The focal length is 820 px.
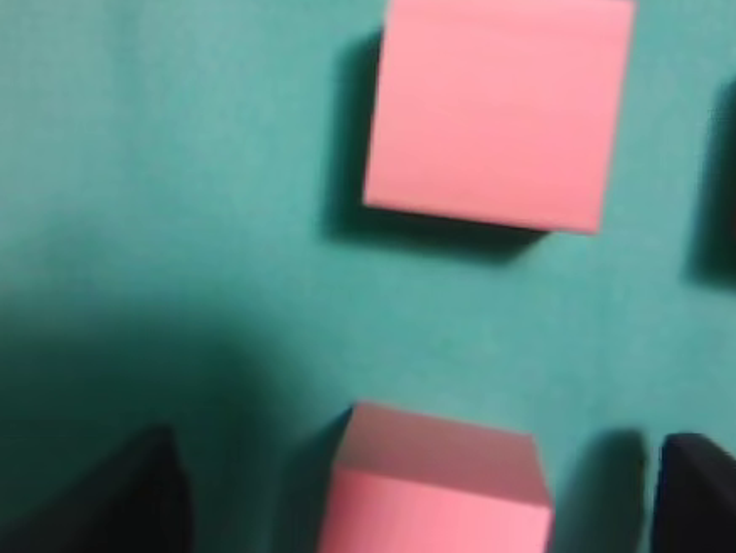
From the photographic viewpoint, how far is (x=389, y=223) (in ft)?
0.452

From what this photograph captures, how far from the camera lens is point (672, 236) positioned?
0.437ft

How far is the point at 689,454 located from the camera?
0.105 metres

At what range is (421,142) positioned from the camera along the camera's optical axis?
106 millimetres

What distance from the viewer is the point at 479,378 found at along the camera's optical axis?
14.0 cm

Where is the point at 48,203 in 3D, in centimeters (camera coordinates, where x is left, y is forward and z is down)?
(5.4, 14.5, -1.3)

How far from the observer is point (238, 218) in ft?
0.464

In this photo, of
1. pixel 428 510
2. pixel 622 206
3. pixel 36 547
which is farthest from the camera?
pixel 622 206

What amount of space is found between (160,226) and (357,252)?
3.4cm

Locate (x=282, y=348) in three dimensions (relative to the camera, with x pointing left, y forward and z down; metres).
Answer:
(0.015, 0.143, 0.012)

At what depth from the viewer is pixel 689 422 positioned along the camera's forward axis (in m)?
0.136

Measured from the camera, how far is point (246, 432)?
0.146 m

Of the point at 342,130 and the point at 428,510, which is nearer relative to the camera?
the point at 428,510

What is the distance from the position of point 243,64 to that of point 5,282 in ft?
0.183

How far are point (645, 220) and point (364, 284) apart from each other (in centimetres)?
4.8

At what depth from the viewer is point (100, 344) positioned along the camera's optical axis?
0.146 meters

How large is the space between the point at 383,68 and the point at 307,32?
3.5cm

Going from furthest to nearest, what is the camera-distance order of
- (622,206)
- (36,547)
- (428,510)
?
(622,206) → (428,510) → (36,547)

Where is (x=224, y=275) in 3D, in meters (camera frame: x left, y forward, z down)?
(0.024, 0.143, 0.000)

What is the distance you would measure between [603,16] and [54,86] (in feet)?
0.302

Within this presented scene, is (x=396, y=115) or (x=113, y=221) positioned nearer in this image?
(x=396, y=115)
